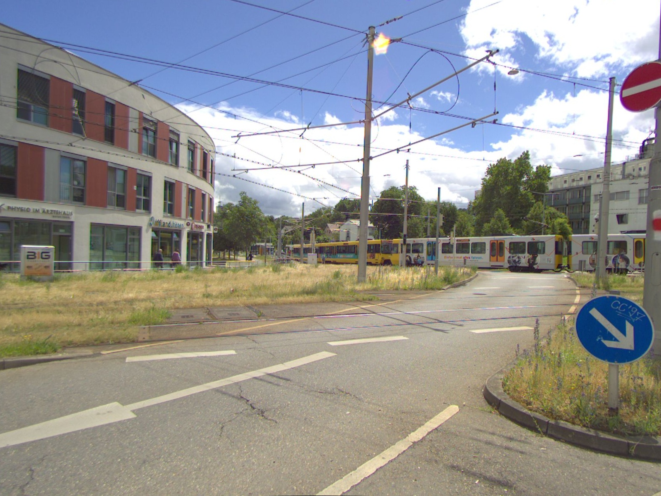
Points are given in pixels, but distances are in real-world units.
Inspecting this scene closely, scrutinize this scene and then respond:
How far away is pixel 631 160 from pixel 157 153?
7875cm

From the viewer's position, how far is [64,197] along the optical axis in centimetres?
2383

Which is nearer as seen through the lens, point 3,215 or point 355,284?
point 355,284

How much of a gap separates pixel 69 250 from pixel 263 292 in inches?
696

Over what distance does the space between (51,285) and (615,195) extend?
78937 mm

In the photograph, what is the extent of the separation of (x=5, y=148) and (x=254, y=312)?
67.0 ft

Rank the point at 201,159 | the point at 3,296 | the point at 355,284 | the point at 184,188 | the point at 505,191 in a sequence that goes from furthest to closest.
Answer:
the point at 505,191
the point at 201,159
the point at 184,188
the point at 355,284
the point at 3,296

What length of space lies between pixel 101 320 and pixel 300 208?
1586 inches

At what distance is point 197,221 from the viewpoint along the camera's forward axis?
38.5m

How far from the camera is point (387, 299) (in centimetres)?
1205

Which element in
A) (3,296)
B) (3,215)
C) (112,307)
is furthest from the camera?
(3,215)

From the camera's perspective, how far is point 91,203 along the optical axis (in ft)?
82.8

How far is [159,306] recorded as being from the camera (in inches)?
350

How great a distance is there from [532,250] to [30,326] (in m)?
39.7

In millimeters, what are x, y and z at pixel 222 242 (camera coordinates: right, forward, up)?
(-14120, 52802, 766)

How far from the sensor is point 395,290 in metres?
14.6

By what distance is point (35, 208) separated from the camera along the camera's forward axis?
2224 centimetres

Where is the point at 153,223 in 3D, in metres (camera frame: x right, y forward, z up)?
(-13.48, 30.59, 1.76)

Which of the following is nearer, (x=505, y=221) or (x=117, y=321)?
(x=117, y=321)

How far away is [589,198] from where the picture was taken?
72.3 m

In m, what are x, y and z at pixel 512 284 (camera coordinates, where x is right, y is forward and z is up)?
(7.83, 17.70, -1.52)

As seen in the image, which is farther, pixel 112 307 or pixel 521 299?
pixel 521 299

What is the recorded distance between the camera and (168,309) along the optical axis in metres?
8.88
